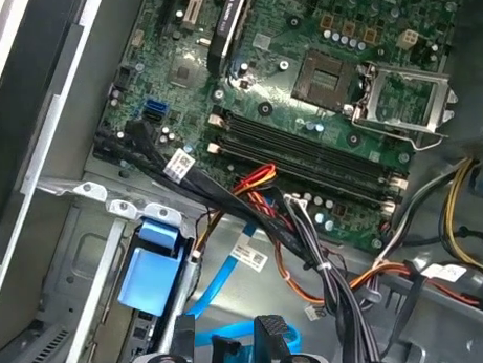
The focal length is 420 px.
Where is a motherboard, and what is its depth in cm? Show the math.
Location: (288, 46)
Endpoints: (142, 10), (444, 121)
Span in the image = √((444 − 142)² + (121 − 10)²) = 322 px
Physical span ≈ 24.9 cm
Depth = focal length × physical span ÷ span in the image = 420 × 24.9 ÷ 322 = 32.5 cm
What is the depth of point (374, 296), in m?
0.297
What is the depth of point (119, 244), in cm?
19.4
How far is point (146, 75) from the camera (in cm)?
33.1
